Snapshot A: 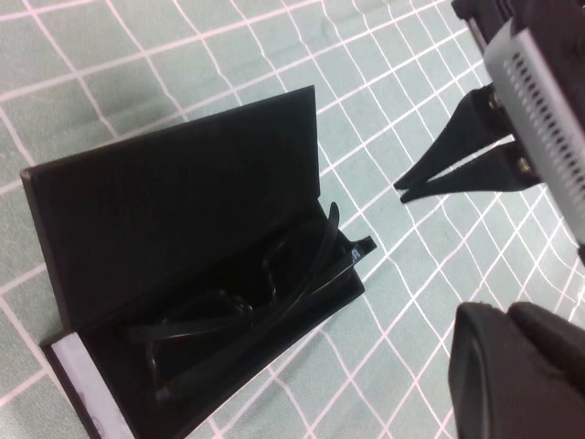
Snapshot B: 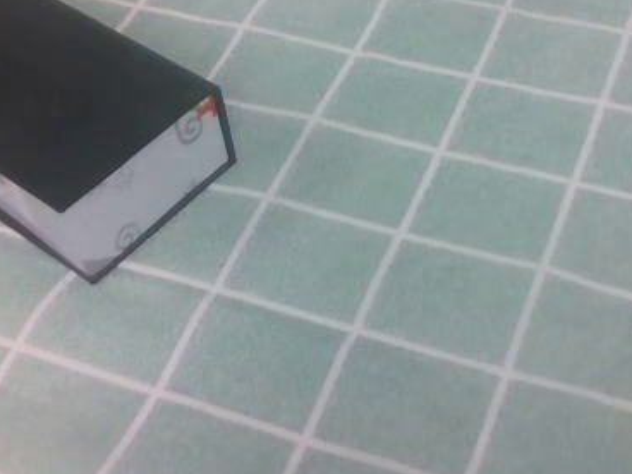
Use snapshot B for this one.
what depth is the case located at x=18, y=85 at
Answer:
35.6 centimetres.
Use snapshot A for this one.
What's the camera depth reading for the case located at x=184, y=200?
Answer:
23.7 centimetres.
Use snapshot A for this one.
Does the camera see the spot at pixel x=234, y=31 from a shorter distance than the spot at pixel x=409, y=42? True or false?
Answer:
True.
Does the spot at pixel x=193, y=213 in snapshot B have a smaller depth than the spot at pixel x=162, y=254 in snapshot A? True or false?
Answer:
False.
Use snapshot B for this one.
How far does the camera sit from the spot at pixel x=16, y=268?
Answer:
35.7 centimetres.
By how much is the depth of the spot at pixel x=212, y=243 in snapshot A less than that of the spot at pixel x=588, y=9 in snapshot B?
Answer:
15.5 centimetres.
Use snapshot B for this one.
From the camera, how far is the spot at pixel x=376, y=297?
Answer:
33.3 centimetres.
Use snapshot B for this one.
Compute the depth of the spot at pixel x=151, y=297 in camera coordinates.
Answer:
34.3 centimetres.
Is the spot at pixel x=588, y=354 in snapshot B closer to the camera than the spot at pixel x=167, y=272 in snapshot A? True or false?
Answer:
False.
